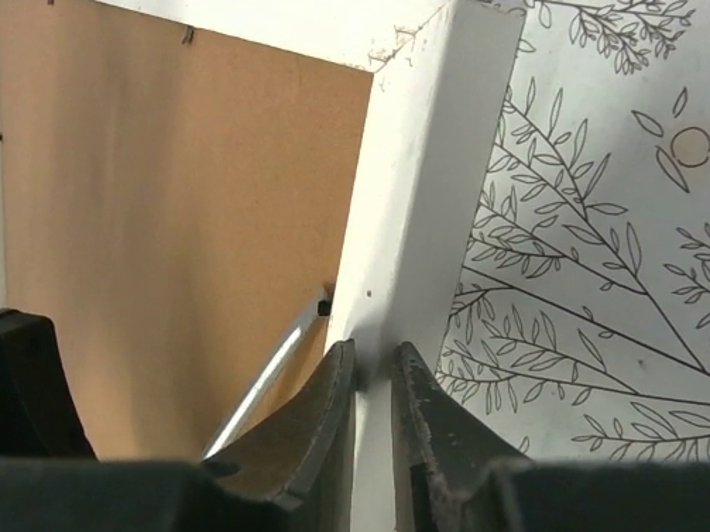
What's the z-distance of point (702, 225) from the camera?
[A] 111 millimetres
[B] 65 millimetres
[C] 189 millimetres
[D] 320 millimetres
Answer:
[A]
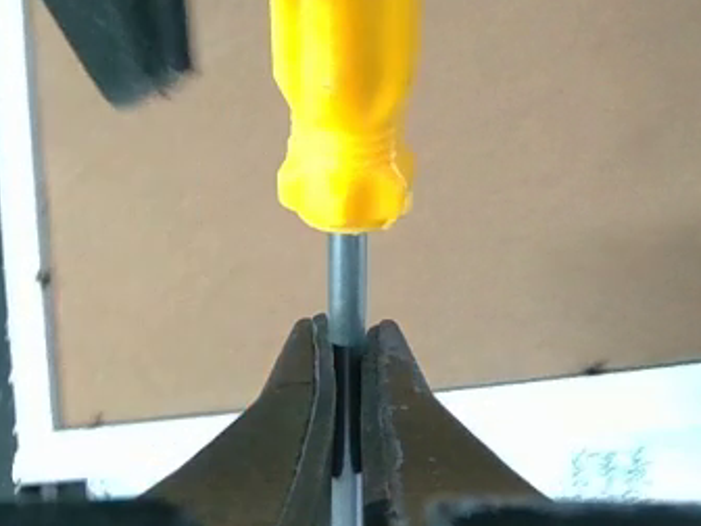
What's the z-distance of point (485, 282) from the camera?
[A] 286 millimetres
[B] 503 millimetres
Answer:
[A]
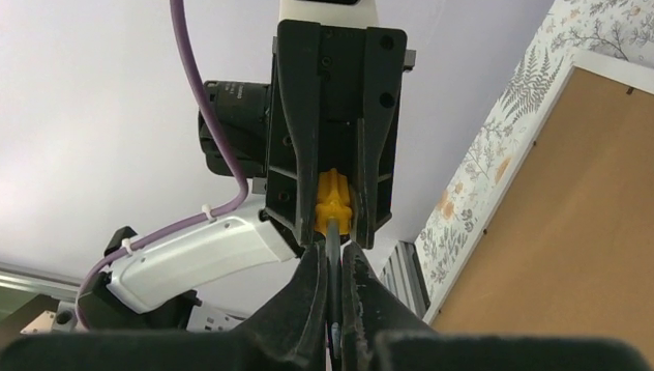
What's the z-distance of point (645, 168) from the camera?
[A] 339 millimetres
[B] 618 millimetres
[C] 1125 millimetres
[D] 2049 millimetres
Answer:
[A]
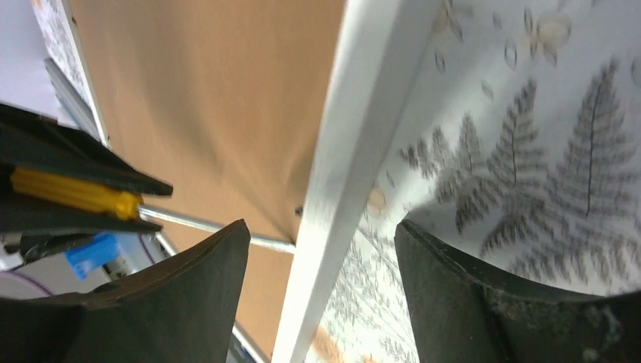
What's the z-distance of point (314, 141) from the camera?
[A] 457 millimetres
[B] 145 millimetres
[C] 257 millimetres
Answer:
[B]
